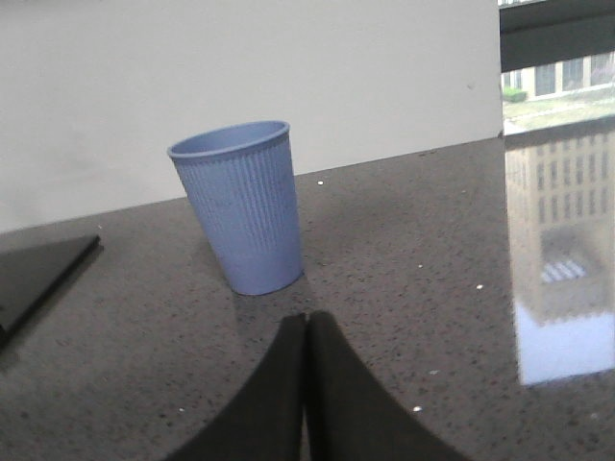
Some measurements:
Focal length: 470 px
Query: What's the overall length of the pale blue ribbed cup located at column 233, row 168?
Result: 12.8 cm.
